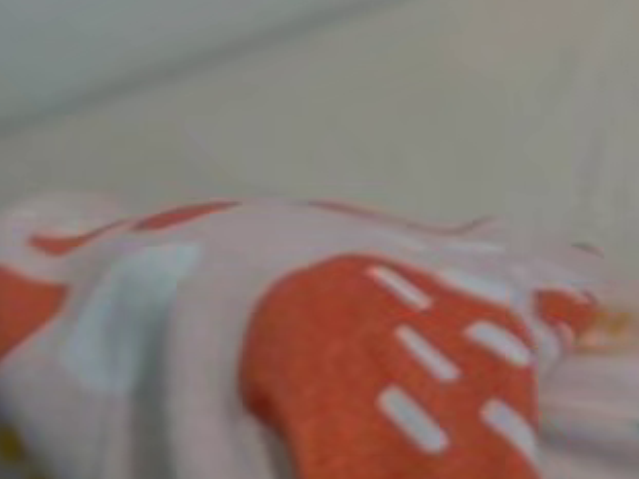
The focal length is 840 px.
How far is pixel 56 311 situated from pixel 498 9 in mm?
933

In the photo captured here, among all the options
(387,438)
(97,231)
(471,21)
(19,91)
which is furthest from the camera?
(471,21)

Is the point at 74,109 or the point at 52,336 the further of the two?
the point at 74,109

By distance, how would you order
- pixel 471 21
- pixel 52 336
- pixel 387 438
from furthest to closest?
pixel 471 21, pixel 52 336, pixel 387 438

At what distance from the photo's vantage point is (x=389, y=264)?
9.5cm

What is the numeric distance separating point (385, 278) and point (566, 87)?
2.622 ft

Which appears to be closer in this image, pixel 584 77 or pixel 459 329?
pixel 459 329

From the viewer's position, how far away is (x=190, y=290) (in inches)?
3.81

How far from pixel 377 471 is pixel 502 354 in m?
0.021

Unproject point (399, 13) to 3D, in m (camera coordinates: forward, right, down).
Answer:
(0.971, 0.093, -0.263)

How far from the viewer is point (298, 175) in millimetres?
752

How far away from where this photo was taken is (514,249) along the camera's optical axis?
0.398 ft

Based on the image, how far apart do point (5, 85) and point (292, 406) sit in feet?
2.591

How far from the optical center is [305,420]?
0.074 meters

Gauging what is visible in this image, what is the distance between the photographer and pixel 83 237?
131 mm

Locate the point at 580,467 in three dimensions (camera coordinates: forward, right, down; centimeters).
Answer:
(9.7, 3.0, 2.6)

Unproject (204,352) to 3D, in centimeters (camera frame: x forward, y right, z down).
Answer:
(8.6, -1.2, 1.2)

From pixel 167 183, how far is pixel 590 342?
0.666 meters

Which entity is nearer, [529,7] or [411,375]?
[411,375]

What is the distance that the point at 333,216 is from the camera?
115 mm

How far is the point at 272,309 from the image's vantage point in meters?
0.085

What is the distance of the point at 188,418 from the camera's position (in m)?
0.080
